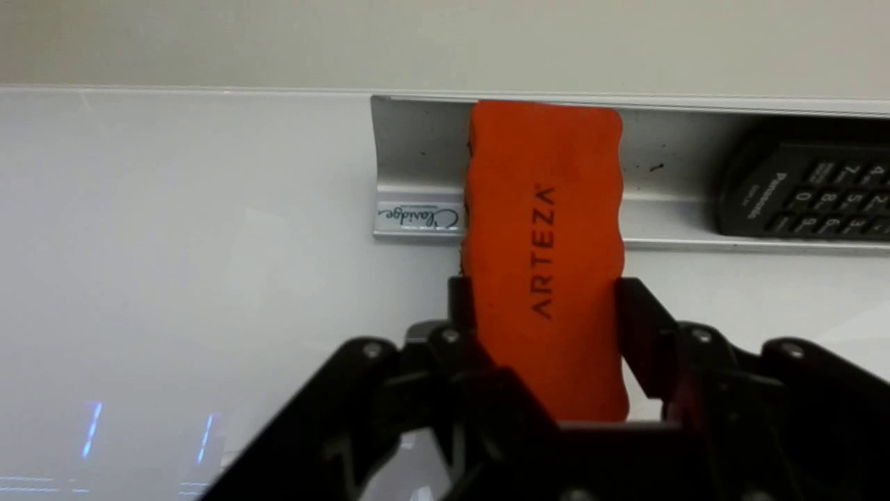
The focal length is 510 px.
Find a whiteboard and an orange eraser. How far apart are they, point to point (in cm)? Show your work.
Whiteboard: at (174, 278), depth ~ 22.2 cm
Orange eraser: at (546, 209), depth ~ 16.8 cm
Difference across the image ~ 15.3 cm
Depth difference = 22.2 - 16.8 = 5.4 cm
Total distance = sqrt(difference across the image**2 + depth difference**2) = sqrt(15.3**2 + 5.4**2) = 16.2 cm
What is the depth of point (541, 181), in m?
0.170
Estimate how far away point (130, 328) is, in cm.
21.1
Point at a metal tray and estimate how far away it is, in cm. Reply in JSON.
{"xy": [417, 147], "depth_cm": 21.6}
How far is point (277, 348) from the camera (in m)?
0.212
